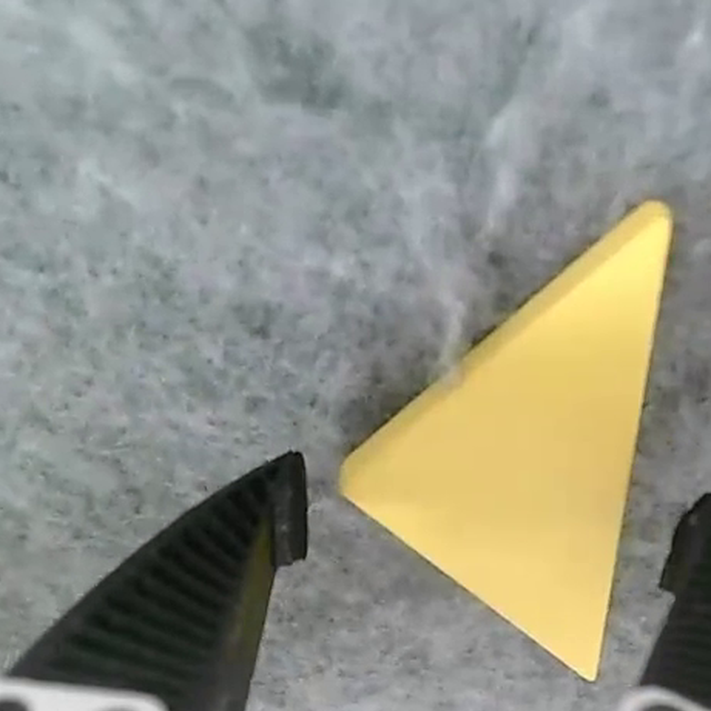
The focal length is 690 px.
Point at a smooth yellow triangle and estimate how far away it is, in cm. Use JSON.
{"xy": [498, 474], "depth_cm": 11.7}
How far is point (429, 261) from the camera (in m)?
0.11
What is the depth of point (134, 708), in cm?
7.3
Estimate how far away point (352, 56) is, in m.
0.10
